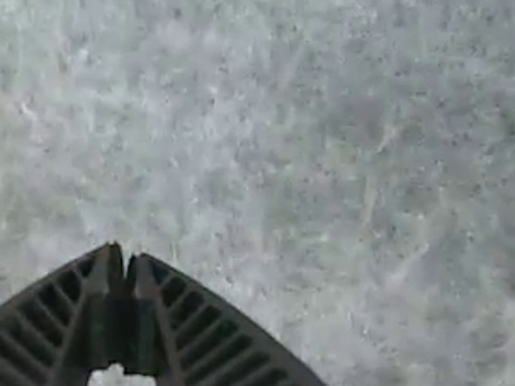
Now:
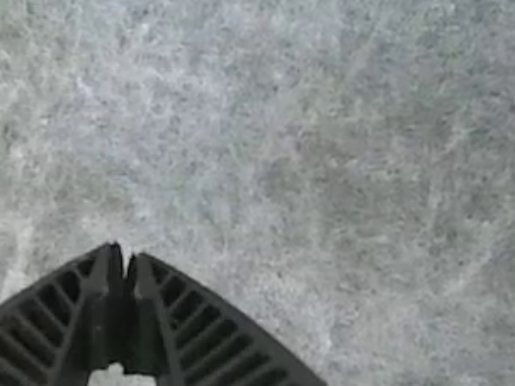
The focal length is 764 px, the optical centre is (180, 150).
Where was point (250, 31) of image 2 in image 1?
[184, 50]
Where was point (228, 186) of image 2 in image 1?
[173, 197]
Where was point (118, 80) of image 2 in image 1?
[61, 104]
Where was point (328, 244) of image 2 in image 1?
[271, 246]
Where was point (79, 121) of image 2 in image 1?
[26, 145]
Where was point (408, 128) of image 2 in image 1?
[341, 130]
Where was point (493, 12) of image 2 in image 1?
[413, 17]
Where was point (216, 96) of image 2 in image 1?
[156, 112]
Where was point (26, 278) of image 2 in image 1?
out of view
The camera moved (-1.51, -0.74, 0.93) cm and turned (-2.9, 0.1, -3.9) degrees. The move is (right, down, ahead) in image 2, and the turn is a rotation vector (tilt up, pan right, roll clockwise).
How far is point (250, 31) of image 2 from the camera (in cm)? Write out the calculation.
In image 1: (184, 50)
Lens distortion: small
Without the rotation = (184, 50) rotated by (2.9, -0.1, 3.9) degrees = (191, 11)
Disparity in x = 191 − 250 = -59 px
Pixels from centre = 191 − 180 = 11 px
Depth = (focal length × move right − pixels from centre × move ahead) ÷ disparity = (764 × (-1.51) − 11 × 0.93) ÷ (-59) = (-1153.64 − 10.23) ÷ (-59) = -1163.87 ÷ (-59) = 19.7 cm
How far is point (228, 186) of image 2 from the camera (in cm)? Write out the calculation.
In image 1: (173, 197)
Lens distortion: small
Without the rotation = (173, 197) rotated by (2.9, -0.1, 3.9) degrees = (170, 158)
Disparity in x = 170 − 228 = -58 px
Pixels from centre = 170 − 180 = -10 px
Depth = (focal length × move right − pixels from centre × move ahead) ÷ disparity = (764 × (-1.51) − (-10) × 0.93) ÷ (-58) = (-1153.64 − (-9.3)) ÷ (-58) = -1144.34 ÷ (-58) = 19.7 cm
